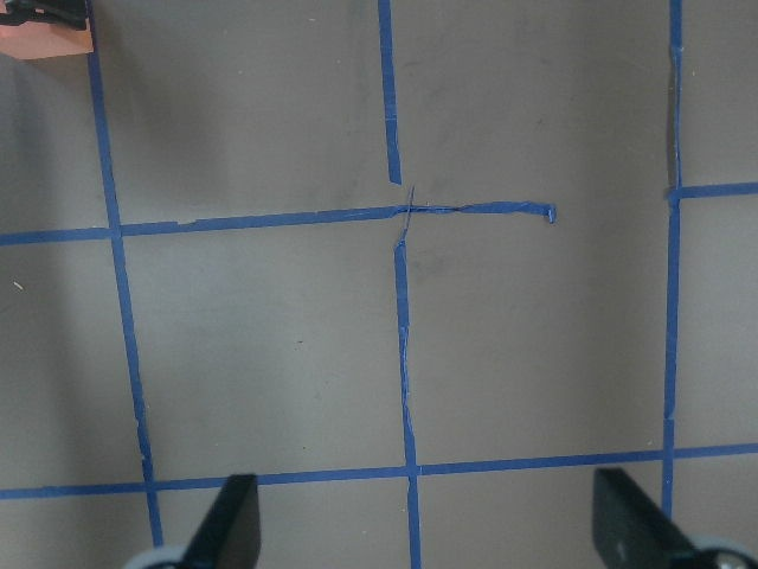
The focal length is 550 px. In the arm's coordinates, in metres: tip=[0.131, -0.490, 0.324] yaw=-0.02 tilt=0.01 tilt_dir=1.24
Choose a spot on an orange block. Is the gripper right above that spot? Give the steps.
Orange block: pixel (32, 40)
Going straight down, the gripper lands at: (397, 317)
Gap right in the picture ≈ -0.270 m
Gap up in the picture ≈ 0.226 m
Picture right, in the arm's axes = (cos(yaw), sin(yaw)) = (cos(-0.02), sin(-0.02)) = (1.000, -0.020)
Picture up, in the arm's axes = (-sin(yaw), cos(yaw)) = (0.020, 1.000)
Move = gap right * picture right + gap up * picture up = -0.270 * (1.000, -0.020) + 0.226 * (0.020, 1.000) = (-0.265, 0.231) m
Goal = tip + move = (0.131, -0.490) + (-0.265, 0.231) = (-0.134, -0.259) m
Length of the move = sqrt((-0.265)^2 + 0.231^2) = 0.352 m
Lined up (within 0.02 m)? 0.352 >= 0.02, so no
